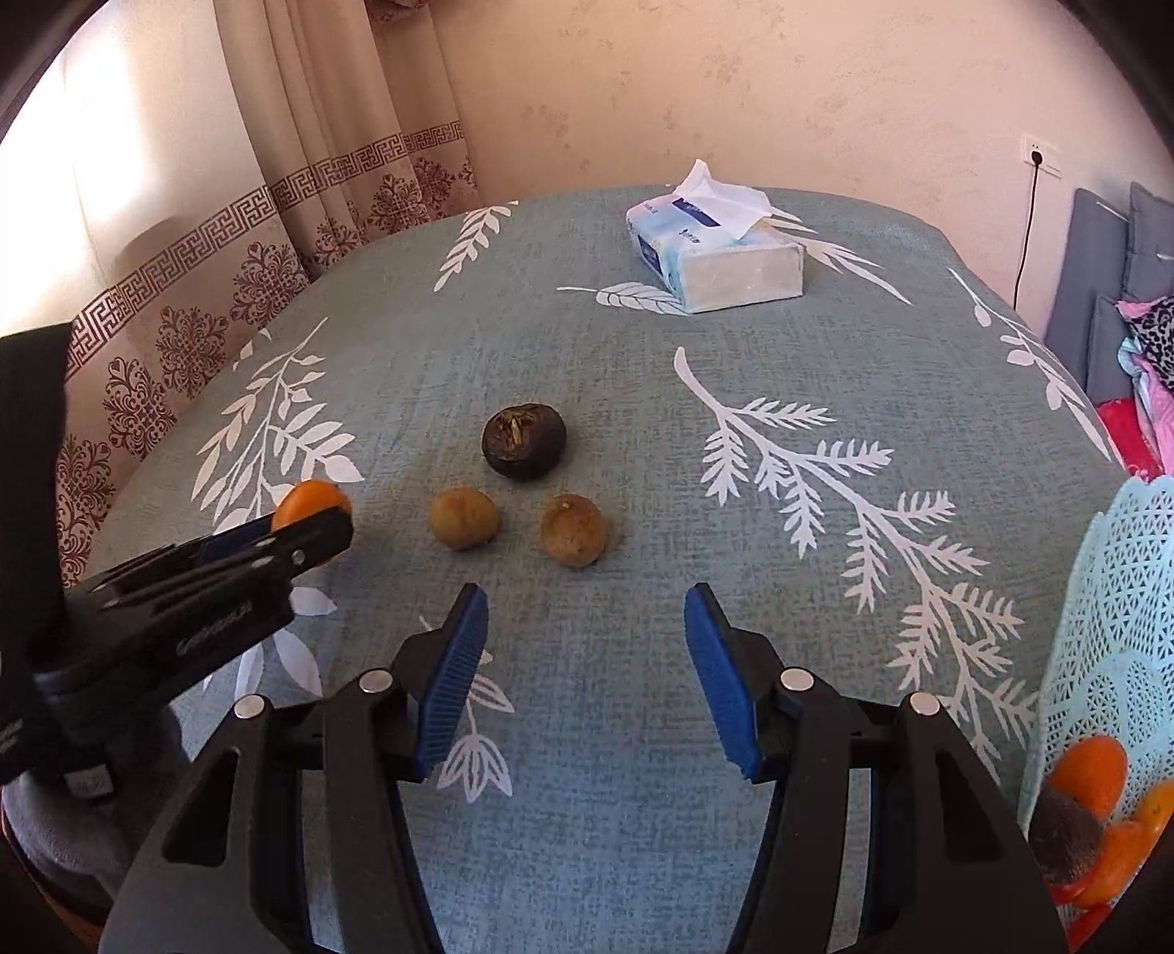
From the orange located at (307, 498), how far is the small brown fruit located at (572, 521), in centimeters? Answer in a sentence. The straight-line distance between the orange located at (307, 498) and the small brown fruit located at (572, 521) is 11.3 centimeters.
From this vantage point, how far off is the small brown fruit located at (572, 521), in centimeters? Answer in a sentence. From the viewpoint of this photo, the small brown fruit located at (572, 521) is 16.4 centimeters away.
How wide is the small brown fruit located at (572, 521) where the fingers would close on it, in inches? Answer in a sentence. In reality, the small brown fruit located at (572, 521) is 1.0 inches wide.
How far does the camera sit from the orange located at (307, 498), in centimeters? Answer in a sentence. The camera is separated from the orange located at (307, 498) by 16.6 centimeters.
